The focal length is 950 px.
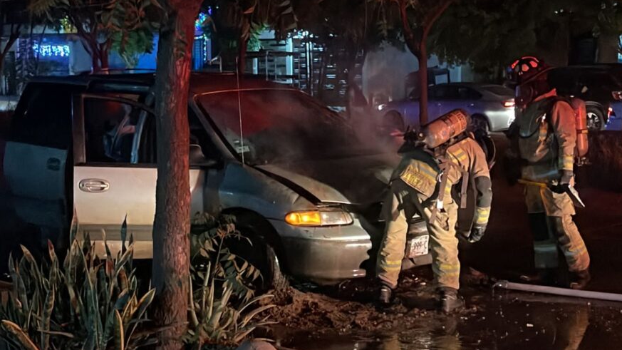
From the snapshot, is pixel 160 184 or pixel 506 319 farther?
pixel 506 319

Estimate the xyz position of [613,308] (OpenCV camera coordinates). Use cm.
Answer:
(218, 96, 680)

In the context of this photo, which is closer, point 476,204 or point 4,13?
point 476,204

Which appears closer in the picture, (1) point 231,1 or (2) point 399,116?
(1) point 231,1

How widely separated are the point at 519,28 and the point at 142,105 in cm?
1450

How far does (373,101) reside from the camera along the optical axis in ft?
84.4

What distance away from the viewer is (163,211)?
17.3 feet

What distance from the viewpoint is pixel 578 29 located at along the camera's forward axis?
22174 millimetres

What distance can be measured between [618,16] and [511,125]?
1056cm

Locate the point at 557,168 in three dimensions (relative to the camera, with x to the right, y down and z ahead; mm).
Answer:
(1914, -50, 7356)

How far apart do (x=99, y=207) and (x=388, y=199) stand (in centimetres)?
222

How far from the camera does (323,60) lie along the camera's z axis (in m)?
22.6

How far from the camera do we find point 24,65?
31.5m

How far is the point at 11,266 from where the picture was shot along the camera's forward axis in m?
5.42

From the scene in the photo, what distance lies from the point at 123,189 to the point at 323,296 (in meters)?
1.72

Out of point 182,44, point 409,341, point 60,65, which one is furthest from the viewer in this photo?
point 60,65

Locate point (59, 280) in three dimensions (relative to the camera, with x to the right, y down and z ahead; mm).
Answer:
(-1419, 595, 5366)

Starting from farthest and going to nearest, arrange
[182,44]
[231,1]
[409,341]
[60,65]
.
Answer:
[60,65]
[231,1]
[409,341]
[182,44]

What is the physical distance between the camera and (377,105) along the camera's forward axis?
2477 centimetres

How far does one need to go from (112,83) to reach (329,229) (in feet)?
8.10

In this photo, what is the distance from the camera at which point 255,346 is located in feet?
16.8

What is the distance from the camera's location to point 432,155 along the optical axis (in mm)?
6611

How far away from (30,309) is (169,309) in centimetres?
75
